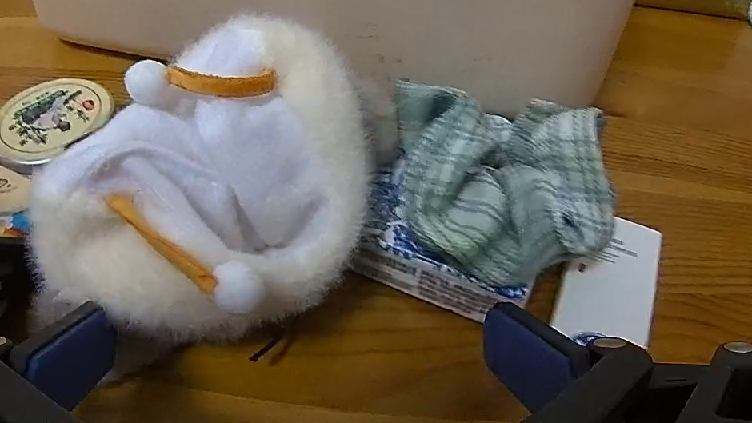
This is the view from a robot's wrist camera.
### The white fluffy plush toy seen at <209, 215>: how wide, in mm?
around 95 millimetres

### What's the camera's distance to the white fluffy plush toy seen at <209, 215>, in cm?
around 14.5 centimetres

